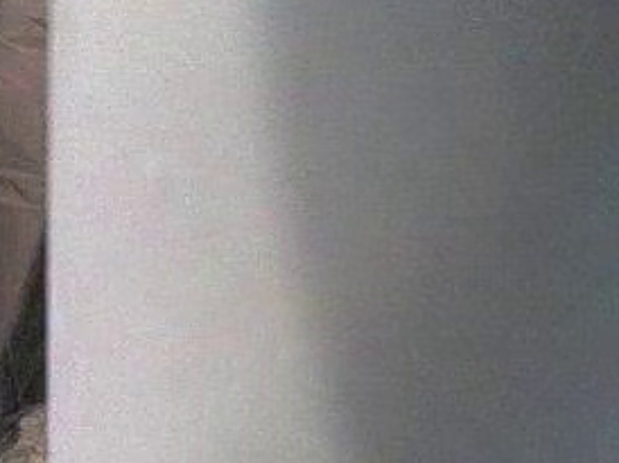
<question>what is distance of the spot at (400, 367) to the camera
Answer in a sentence.</question>
<answer>The camera is 0.048 m from the spot at (400, 367).</answer>
<question>What's the distance to the spot at (353, 211) from the camera position? Answer in a sentence.</question>
<answer>That's 0.047 m.</answer>
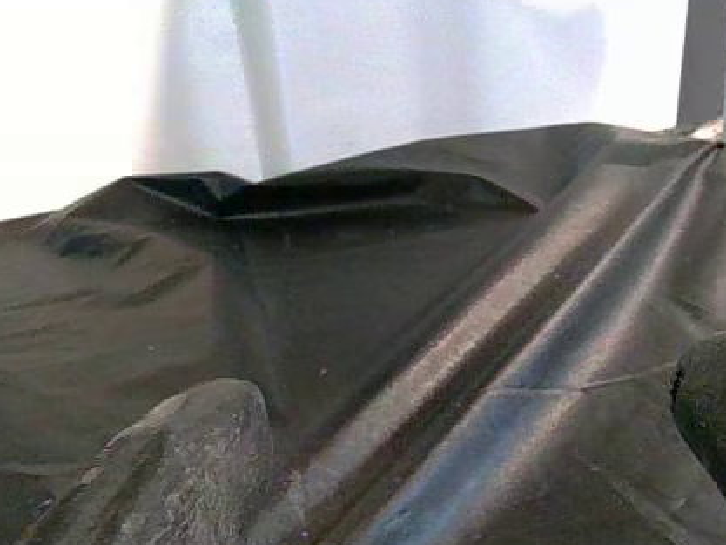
<question>what is distance of the spot at (194, 437) to the camera
Answer in a sentence.</question>
<answer>The camera is 0.079 m from the spot at (194, 437).</answer>
<question>What's the distance to the spot at (162, 422) from the camera position? Answer in a sentence.</question>
<answer>That's 0.081 m.</answer>
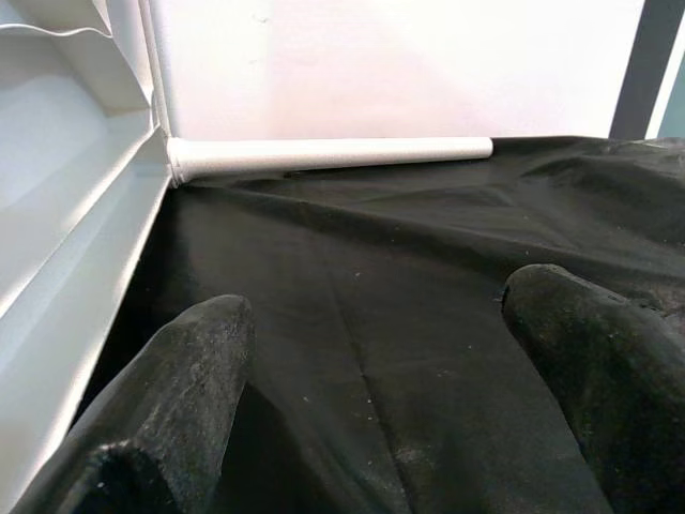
<question>what is distance of the spot at (349, 169) to the camera
Answer in a sentence.</question>
<answer>The camera is 0.538 m from the spot at (349, 169).</answer>
<question>What's the distance to the spot at (564, 150) from the camera position? Answer in a sentence.</question>
<answer>That's 0.530 m.</answer>
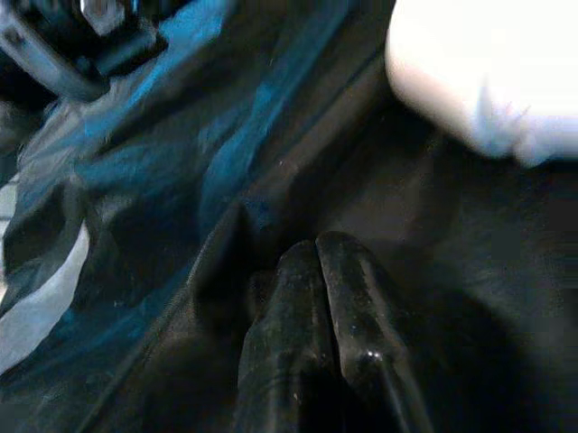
<question>what is distance of the spot at (321, 254) to the camera
Answer in a sentence.</question>
<answer>The camera is 0.078 m from the spot at (321, 254).</answer>
<question>What's the distance to the spot at (54, 44) from the camera position? Answer in a sentence.</question>
<answer>That's 0.138 m.</answer>
